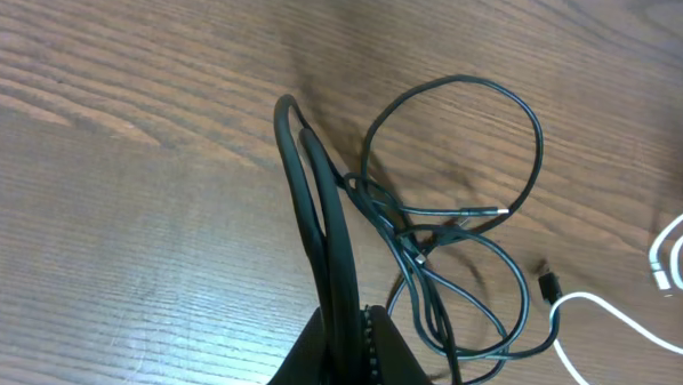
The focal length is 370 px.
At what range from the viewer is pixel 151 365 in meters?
0.27

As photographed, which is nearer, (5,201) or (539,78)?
(5,201)

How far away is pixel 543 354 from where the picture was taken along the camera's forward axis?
0.33m

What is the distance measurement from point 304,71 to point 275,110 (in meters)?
0.04

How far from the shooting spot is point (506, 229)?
325mm

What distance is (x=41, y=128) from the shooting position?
265mm

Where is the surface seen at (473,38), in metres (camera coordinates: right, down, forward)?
(0.119, -0.139, 0.331)

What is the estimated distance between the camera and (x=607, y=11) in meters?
0.36

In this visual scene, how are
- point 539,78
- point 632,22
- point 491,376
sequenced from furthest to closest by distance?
1. point 632,22
2. point 539,78
3. point 491,376

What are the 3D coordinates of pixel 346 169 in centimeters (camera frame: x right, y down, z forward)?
(0.4, -1.8, 30.2)

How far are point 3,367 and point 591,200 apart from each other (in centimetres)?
48.6

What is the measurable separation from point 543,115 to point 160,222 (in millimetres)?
340

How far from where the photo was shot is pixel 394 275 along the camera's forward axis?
305mm

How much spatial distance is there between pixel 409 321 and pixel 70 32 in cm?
33.9

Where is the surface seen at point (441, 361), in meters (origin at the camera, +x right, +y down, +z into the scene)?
(0.084, 0.143, 0.308)

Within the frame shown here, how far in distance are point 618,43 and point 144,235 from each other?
465 millimetres

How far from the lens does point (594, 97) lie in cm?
35.1

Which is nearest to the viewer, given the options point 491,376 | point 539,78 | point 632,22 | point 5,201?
point 5,201

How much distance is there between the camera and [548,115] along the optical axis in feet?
1.12

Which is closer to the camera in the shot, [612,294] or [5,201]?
[5,201]

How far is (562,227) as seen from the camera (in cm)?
33.6

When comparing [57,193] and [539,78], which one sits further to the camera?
[539,78]

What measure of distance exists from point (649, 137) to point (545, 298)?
0.651ft
